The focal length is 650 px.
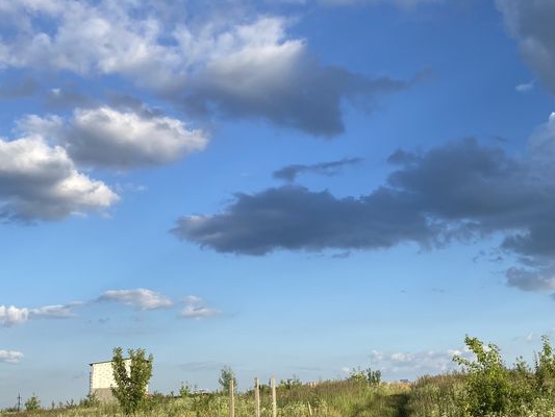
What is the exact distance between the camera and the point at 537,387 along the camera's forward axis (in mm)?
20406

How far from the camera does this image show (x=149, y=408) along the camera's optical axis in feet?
118

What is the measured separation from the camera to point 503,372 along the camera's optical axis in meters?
17.2

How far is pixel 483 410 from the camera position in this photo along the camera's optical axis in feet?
55.9

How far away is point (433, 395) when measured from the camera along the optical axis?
29.0 metres

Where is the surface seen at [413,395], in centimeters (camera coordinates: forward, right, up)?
(3442, 741, -1017)

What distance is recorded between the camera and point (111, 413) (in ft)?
128

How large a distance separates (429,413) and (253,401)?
1981 centimetres

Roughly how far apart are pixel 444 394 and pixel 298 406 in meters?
6.80

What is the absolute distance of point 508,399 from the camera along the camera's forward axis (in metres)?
16.7

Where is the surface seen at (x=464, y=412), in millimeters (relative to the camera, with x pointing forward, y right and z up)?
(16798, 4992, -5436)

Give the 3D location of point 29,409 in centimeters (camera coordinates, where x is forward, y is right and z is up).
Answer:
(5036, -1877, -1539)

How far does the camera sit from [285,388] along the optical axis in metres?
48.9

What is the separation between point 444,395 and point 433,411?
34.8 feet

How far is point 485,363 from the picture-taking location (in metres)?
17.3
